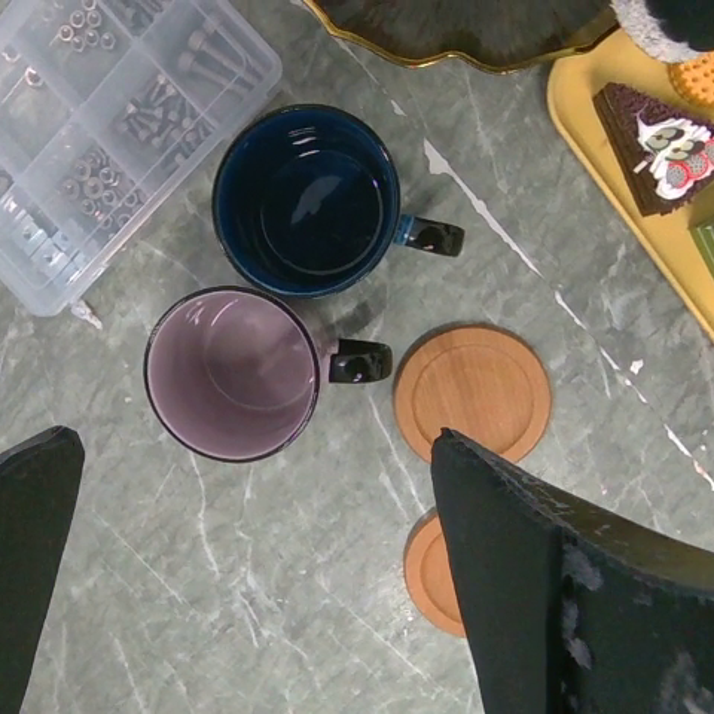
Input: If this photo were flipped upside down, would the navy mug @ (x=313, y=219) appear below the mauve mug @ (x=241, y=360)? Return JSON.
Output: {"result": "yes"}
Input: If you stood in front of the camera facing into its lens, which hand would be on the side of the mauve mug @ (x=241, y=360): right or left? Return JSON.
Output: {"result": "right"}
